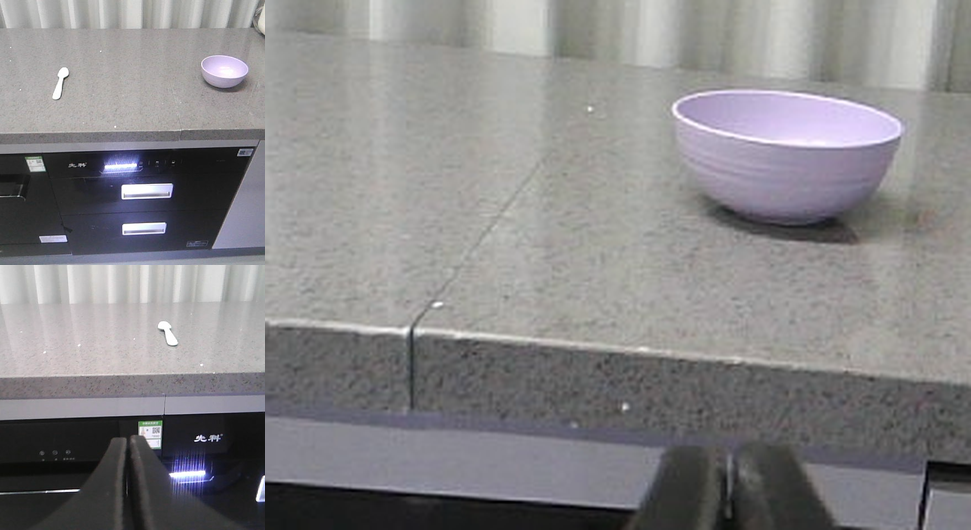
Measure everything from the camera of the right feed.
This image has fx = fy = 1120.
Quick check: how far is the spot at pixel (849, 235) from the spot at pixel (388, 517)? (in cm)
28.5 cm
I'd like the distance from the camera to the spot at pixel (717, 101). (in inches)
27.5 in
